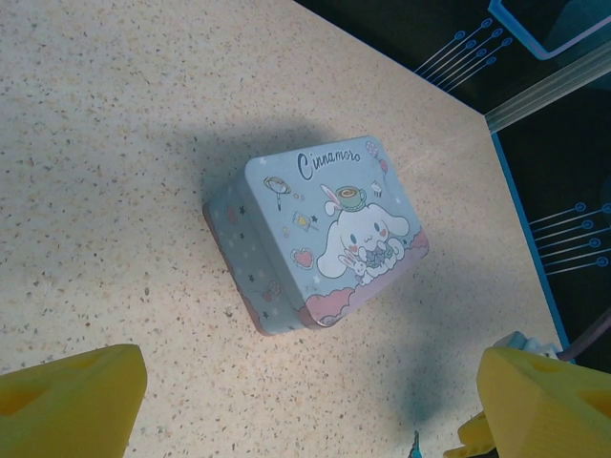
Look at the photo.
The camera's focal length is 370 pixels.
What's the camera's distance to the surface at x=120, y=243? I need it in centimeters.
Depth: 26 centimeters.
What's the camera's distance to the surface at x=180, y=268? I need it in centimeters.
Depth: 28 centimeters.
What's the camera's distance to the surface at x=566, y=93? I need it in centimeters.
Depth: 74 centimeters.
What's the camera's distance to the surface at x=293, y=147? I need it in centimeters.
Depth: 40 centimeters.
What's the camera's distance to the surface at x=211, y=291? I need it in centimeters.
Depth: 29 centimeters.
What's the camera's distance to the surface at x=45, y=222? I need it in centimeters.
Depth: 24 centimeters.
